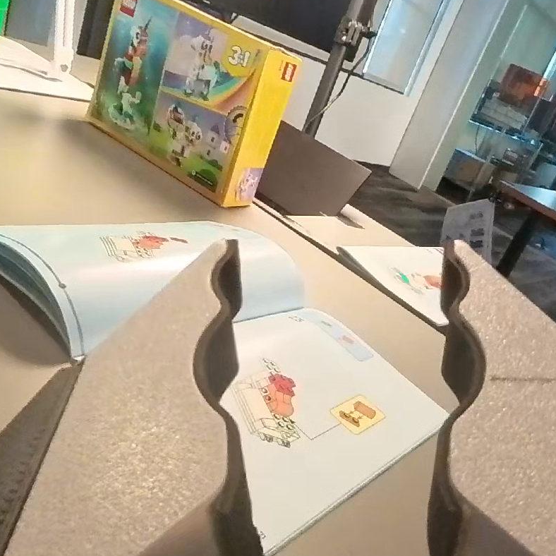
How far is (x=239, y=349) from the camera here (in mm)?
310

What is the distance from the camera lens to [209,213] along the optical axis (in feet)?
1.64

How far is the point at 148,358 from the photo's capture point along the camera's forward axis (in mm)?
98

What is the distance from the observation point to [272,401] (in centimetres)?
28.3

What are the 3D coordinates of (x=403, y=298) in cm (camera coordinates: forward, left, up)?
(47.6, -11.0, -1.8)

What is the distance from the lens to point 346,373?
0.33 m

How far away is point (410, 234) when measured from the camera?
3901 millimetres

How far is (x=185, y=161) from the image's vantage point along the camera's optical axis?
0.54 meters

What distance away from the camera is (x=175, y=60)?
0.53m

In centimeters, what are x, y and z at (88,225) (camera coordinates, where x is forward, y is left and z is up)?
(36.5, 11.3, 3.1)

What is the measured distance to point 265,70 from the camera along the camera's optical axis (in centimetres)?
47.9
